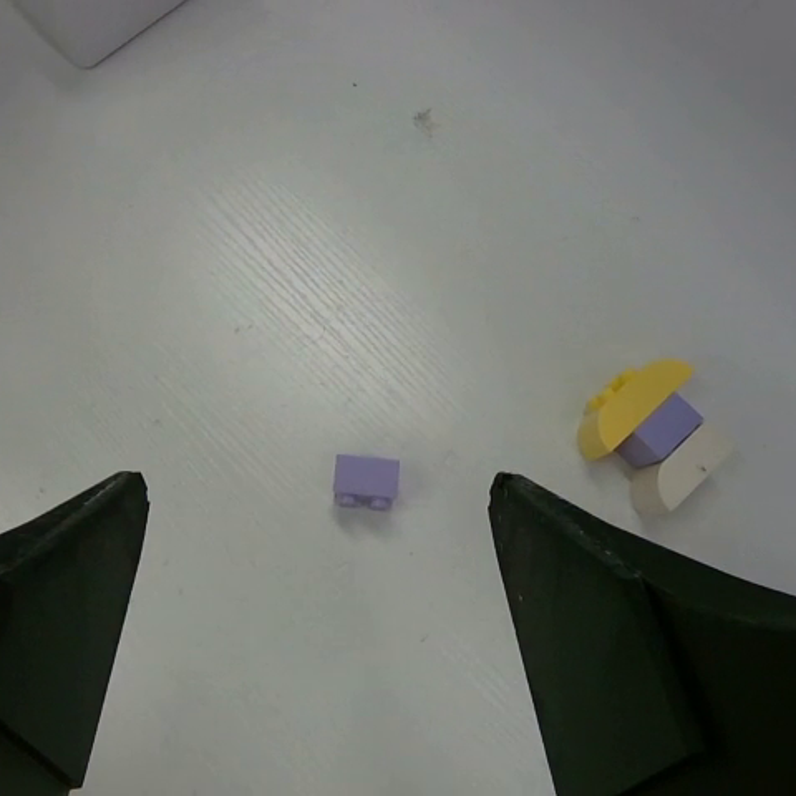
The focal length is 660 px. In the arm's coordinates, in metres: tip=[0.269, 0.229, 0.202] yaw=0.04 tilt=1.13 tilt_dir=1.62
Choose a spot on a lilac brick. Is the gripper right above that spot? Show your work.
Lilac brick: at (669, 427)
Going straight down, the gripper lands at: (330, 540)
Offset right in the picture ≈ 0.168 m
Offset up in the picture ≈ 0.052 m
Picture right, in the arm's axes = (cos(yaw), sin(yaw)) = (cos(0.04), sin(0.04)) = (0.999, 0.040)
Picture up, in the arm's axes = (-sin(yaw), cos(yaw)) = (-0.040, 0.999)
Move = offset right × picture right + offset up × picture up = 0.168 × (0.999, 0.040) + 0.052 × (-0.040, 0.999) = (0.166, 0.059) m
Goal = tip + move = (0.269, 0.229) + (0.166, 0.059) = (0.435, 0.288) m
Distance to move = √(0.166² + 0.059²) = 0.176 m
Lined up (within 0.02 m)? 0.176 ≥ 0.02, so no
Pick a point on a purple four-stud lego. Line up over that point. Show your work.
Purple four-stud lego: at (365, 480)
Going straight down, the gripper lands at: (330, 540)
Offset right in the picture ≈ 0.018 m
Offset up in the picture ≈ 0.027 m
Picture right, in the arm's axes = (cos(yaw), sin(yaw)) = (cos(0.04), sin(0.04)) = (0.999, 0.040)
Picture up, in the arm's axes = (-sin(yaw), cos(yaw)) = (-0.040, 0.999)
Move = offset right × picture right + offset up × picture up = 0.018 × (0.999, 0.040) + 0.027 × (-0.040, 0.999) = (0.017, 0.028) m
Goal = tip + move = (0.269, 0.229) + (0.017, 0.028) = (0.286, 0.257) m
Distance to move = √(0.017² + 0.028²) = 0.033 m
Already lined up (within 0.02 m)? 0.033 ≥ 0.02, so no
